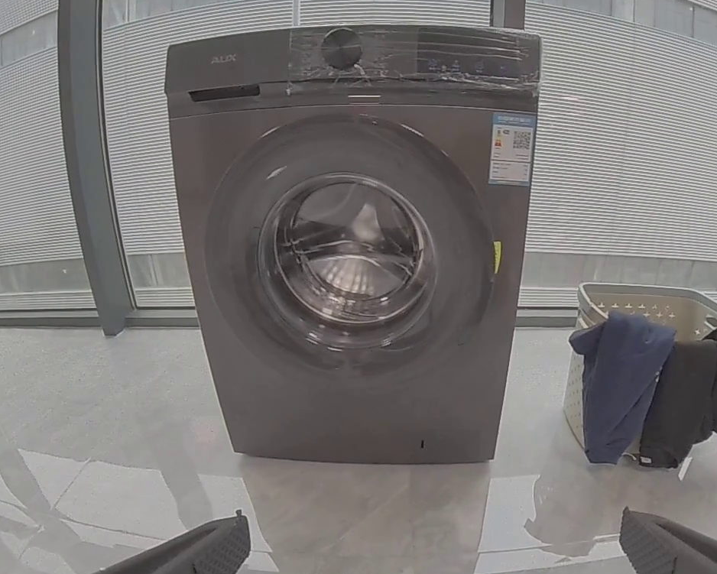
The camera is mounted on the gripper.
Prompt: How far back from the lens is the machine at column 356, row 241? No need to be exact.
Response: About 66 centimeters

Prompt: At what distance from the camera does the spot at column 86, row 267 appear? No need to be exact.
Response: About 143 centimeters

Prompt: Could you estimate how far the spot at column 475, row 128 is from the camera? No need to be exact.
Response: About 56 centimeters

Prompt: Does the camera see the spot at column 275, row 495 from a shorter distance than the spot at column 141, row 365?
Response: Yes

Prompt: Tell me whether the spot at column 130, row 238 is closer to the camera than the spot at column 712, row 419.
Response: No

